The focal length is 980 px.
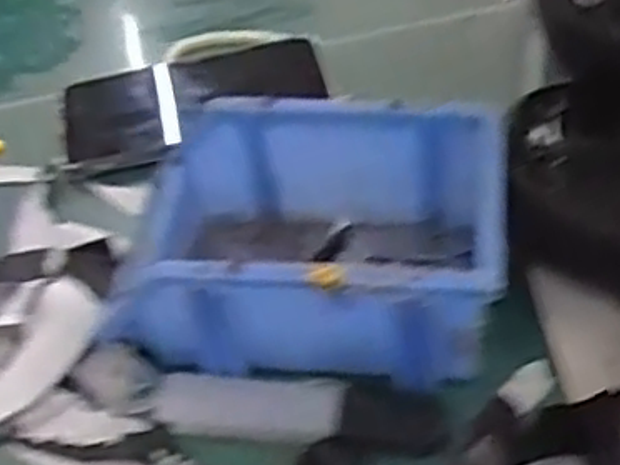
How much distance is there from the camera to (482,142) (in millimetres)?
473

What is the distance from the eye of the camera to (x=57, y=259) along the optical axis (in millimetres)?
503

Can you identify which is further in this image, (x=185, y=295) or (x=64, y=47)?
(x=64, y=47)

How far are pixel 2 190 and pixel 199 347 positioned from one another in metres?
0.209

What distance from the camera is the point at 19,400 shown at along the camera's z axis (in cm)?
45.4

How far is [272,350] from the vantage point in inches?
17.31

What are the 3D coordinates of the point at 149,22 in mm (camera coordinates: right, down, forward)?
(-116, -151, 711)

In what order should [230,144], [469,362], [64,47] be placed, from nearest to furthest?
[469,362], [230,144], [64,47]

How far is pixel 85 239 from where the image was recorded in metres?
0.515

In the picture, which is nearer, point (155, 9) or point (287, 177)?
point (287, 177)

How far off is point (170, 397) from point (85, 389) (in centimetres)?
4.5

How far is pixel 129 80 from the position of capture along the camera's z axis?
61.8 cm

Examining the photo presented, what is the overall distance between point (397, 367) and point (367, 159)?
0.357ft

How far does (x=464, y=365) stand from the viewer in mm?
440

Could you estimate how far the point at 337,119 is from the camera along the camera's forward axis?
47.6 cm

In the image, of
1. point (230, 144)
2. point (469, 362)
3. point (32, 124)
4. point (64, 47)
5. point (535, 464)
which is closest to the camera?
point (535, 464)

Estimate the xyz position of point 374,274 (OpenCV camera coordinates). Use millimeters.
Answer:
(26, 17, 390)

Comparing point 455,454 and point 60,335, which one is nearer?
point 455,454

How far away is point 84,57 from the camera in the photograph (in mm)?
654

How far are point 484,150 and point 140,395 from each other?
0.200 meters

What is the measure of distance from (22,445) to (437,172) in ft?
0.775

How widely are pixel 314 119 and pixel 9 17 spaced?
363 millimetres

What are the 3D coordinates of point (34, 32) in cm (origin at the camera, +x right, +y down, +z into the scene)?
(-20.0, -14.5, 71.3)
